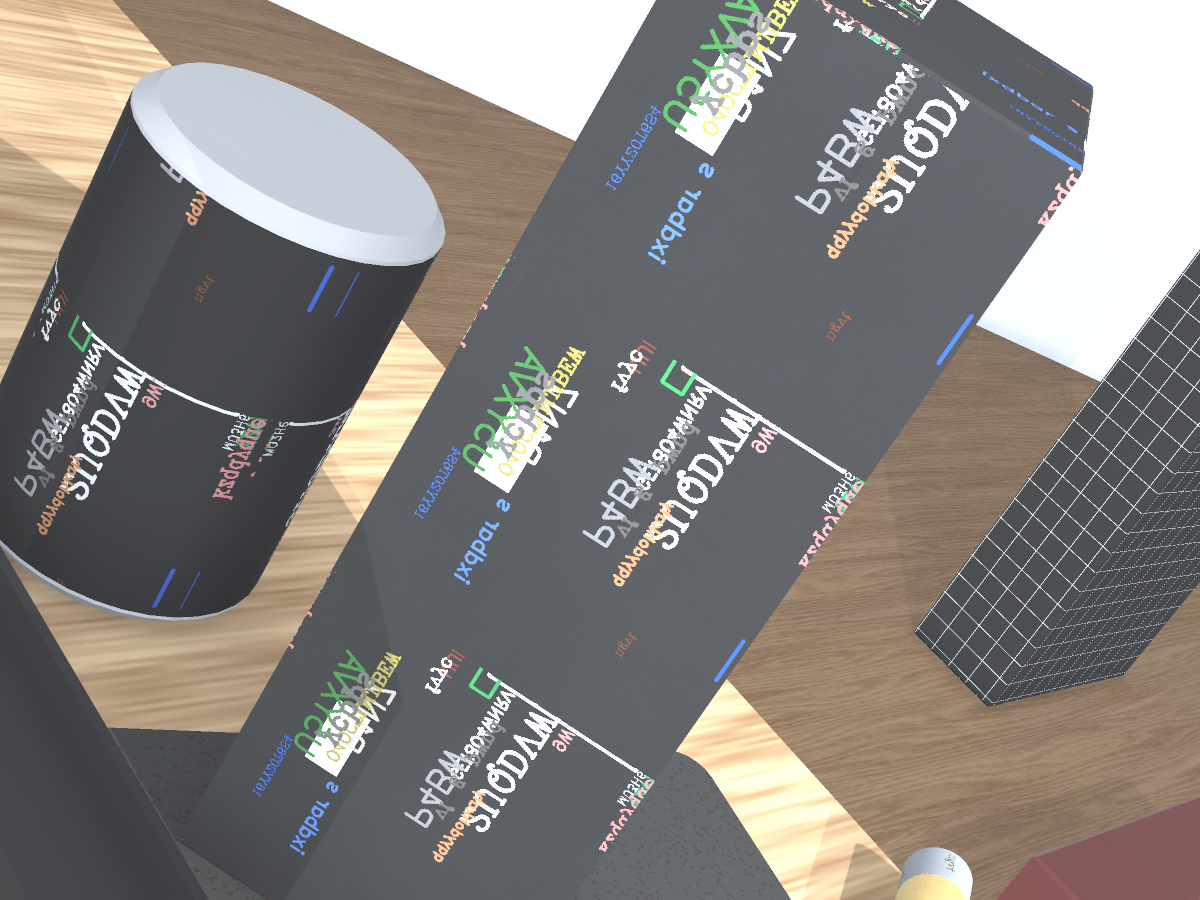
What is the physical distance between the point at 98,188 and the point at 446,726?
0.141 m

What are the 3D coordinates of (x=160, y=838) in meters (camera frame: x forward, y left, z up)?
(0.374, 0.084, -0.074)

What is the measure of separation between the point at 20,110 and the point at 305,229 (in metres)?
0.271

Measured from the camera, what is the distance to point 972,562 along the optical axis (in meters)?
2.797

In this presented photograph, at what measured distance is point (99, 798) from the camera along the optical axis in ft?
1.274

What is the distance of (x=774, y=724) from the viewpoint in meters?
2.448

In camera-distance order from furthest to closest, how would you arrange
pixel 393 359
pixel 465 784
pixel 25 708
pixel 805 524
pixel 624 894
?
pixel 393 359 → pixel 624 894 → pixel 25 708 → pixel 465 784 → pixel 805 524

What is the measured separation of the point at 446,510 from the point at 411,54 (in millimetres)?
3511

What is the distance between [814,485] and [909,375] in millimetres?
26

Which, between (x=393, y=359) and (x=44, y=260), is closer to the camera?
(x=44, y=260)

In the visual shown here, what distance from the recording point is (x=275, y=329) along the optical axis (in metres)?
0.409

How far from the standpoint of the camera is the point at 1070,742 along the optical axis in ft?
9.291

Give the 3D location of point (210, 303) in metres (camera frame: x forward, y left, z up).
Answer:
(0.404, 0.080, 0.030)

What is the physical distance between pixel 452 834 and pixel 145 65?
0.419 meters

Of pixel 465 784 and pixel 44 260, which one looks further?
pixel 44 260

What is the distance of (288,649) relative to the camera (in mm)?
372

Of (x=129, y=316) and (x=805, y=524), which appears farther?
(x=129, y=316)

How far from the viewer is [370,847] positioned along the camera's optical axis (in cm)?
38.2

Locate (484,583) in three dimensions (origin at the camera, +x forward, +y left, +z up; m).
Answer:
(0.356, 0.021, -0.024)

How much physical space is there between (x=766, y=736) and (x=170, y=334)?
0.727 feet

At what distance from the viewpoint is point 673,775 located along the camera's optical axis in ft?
1.656

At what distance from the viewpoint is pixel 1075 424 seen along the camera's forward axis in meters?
2.692

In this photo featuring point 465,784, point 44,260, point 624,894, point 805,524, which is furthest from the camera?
point 44,260
